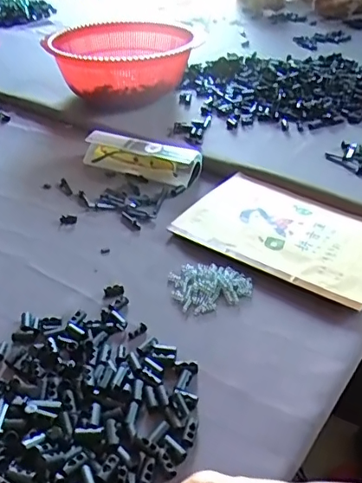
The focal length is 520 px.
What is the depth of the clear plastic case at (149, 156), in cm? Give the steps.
Opposite edges: (86, 149), (201, 171)
Physical size ≈ 14.9 cm
Size in the image = sqrt((201 - 86)^2 + (171 - 149)^2) = 117 px
Distance from the camera = focal length * physical size / size in the image = 520 * 14.9 / 117 = 66.2 cm
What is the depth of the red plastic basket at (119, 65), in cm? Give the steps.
Opposite edges: (41, 45), (195, 45)
Physical size ≈ 24.6 cm
Size in the image = 195 - 41 = 154 px
Distance from the camera = focal length * physical size / size in the image = 520 * 24.6 / 154 = 83.1 cm
